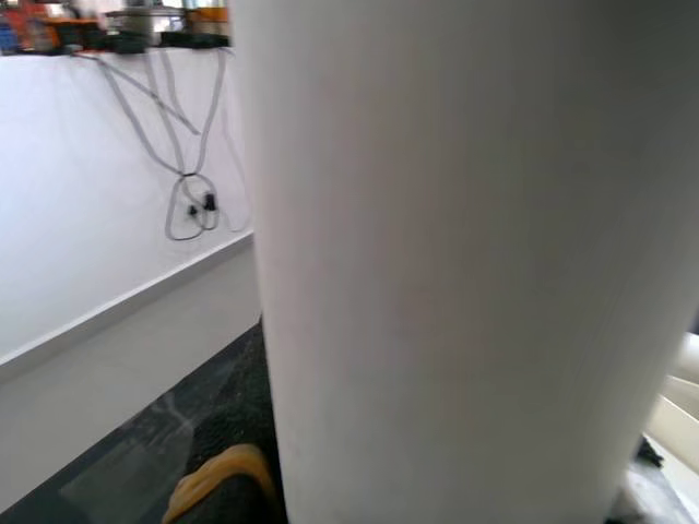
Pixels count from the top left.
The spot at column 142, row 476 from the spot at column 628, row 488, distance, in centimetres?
The spot at column 142, row 476 and the spot at column 628, row 488 sit about 29.1 centimetres from each other.

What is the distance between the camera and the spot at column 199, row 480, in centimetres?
The estimated depth of the spot at column 199, row 480 from the camera is 6.5 centimetres.

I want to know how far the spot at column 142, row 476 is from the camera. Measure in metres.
The estimated depth of the spot at column 142, row 476 from the camera is 0.277 metres.

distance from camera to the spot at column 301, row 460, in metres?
The distance from the camera to the spot at column 301, row 460 is 0.067 metres.

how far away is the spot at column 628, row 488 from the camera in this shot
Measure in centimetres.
Along the camera's viewing axis, the spot at column 628, row 488 is 6.5 centimetres out.

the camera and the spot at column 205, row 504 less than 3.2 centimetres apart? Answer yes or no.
no

